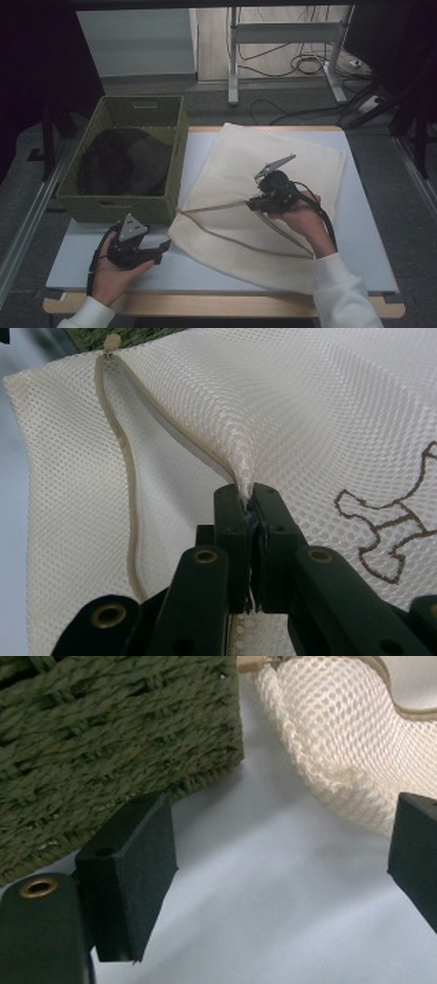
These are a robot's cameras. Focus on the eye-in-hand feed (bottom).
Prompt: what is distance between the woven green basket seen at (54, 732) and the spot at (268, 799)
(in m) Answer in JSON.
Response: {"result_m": 0.086}

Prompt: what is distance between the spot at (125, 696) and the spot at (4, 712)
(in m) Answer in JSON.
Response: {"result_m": 0.031}

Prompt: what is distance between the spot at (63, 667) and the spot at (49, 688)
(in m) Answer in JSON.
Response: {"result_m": 0.007}

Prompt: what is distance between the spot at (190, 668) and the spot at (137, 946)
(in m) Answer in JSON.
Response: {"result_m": 0.082}

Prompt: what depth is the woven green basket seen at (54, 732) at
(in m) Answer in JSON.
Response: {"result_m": 0.111}

